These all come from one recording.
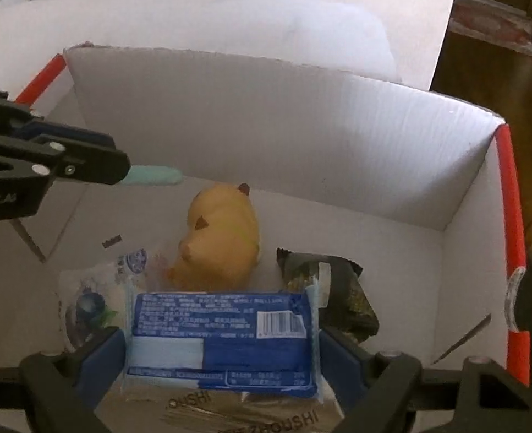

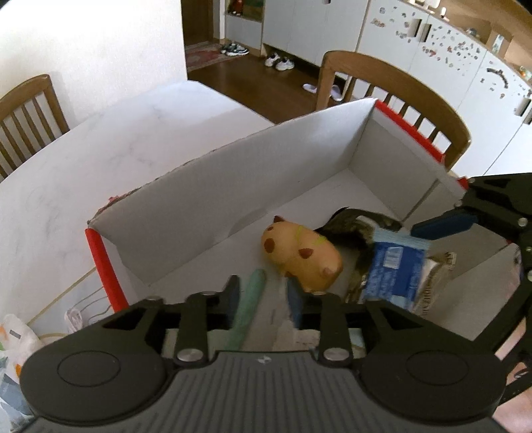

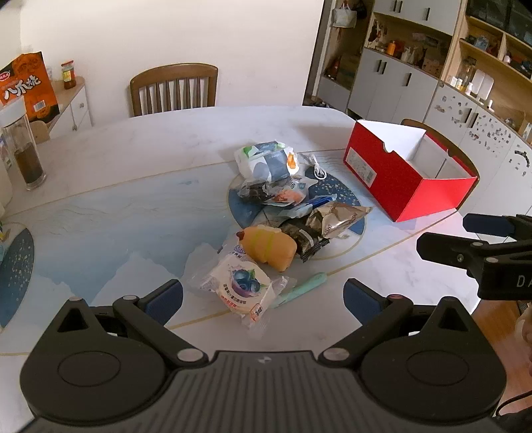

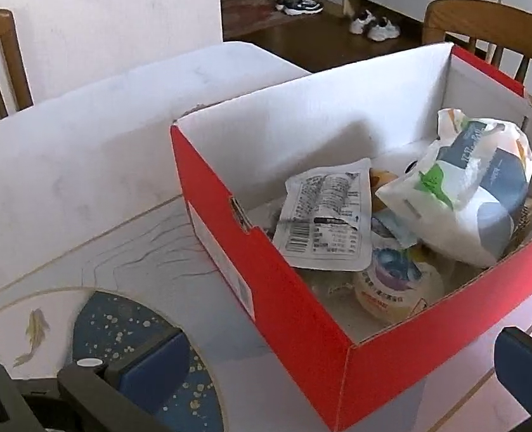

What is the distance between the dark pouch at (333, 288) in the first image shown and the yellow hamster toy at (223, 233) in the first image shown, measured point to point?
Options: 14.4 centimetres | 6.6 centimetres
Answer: 6.6 centimetres
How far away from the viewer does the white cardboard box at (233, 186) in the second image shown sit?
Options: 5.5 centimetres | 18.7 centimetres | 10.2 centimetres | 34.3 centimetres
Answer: 18.7 centimetres
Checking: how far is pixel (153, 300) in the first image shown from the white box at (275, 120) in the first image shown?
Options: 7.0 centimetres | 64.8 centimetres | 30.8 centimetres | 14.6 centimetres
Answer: 14.6 centimetres
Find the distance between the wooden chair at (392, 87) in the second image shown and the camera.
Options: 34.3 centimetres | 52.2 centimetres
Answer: 52.2 centimetres
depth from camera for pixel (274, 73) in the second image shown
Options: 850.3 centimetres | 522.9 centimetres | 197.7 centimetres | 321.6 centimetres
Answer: 197.7 centimetres
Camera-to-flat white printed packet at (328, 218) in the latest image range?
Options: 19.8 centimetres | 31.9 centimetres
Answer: 31.9 centimetres
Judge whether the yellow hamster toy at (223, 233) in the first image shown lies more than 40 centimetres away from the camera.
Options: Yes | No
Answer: No
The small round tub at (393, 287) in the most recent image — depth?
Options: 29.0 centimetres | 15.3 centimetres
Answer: 29.0 centimetres
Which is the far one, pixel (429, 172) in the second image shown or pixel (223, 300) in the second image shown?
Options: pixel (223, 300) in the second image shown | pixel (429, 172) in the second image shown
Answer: pixel (429, 172) in the second image shown
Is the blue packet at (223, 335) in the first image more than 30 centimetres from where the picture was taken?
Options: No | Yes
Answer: No
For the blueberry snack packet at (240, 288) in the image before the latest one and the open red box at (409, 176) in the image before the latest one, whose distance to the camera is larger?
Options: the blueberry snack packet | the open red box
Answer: the open red box
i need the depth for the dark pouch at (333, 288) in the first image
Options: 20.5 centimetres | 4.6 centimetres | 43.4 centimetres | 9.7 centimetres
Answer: 20.5 centimetres
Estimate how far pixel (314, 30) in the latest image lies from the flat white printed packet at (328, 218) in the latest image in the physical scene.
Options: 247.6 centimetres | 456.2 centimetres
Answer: 247.6 centimetres
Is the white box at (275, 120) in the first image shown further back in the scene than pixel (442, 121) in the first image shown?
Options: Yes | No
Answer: Yes
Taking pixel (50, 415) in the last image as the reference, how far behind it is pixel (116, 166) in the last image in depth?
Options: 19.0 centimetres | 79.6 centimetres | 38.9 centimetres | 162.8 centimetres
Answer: 38.9 centimetres
